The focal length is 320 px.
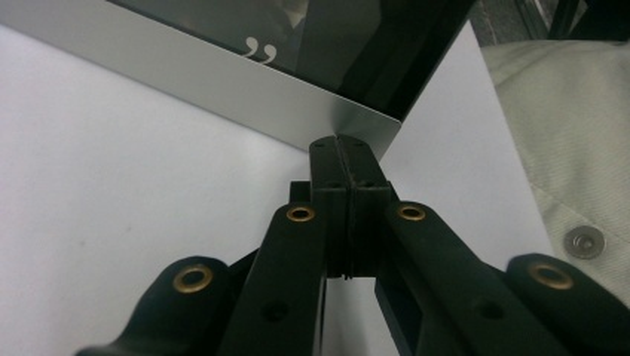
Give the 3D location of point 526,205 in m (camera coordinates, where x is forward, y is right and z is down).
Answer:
(0.122, 0.081, 0.011)

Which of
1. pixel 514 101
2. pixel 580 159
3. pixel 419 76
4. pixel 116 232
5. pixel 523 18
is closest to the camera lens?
pixel 419 76

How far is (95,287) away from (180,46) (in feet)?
0.253

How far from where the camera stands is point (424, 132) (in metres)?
0.129

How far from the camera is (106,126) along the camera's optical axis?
11.5 cm

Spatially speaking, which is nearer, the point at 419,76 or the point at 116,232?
the point at 419,76

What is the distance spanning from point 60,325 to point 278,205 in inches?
2.83

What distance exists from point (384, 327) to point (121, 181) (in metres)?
0.099

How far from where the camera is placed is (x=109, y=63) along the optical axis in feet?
0.397

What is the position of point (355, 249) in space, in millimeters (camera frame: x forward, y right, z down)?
(84, 11, 19)

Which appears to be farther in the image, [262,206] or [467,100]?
[467,100]

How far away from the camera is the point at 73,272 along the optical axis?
9.7 centimetres

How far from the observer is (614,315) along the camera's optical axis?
0.166 feet

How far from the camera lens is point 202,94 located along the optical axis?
110 mm

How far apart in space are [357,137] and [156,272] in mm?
75

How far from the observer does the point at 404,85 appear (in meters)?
0.080

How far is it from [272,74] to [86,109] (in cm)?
7.5

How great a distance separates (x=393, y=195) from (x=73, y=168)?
10.6cm

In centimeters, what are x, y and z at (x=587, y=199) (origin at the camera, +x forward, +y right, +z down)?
(18.1, 15.6, 1.3)

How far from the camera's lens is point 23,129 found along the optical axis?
111 mm

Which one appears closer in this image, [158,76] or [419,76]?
[419,76]

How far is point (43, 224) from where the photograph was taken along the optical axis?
0.332 feet

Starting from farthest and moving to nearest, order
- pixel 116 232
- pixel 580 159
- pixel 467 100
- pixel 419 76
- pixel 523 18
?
pixel 523 18 → pixel 580 159 → pixel 467 100 → pixel 116 232 → pixel 419 76
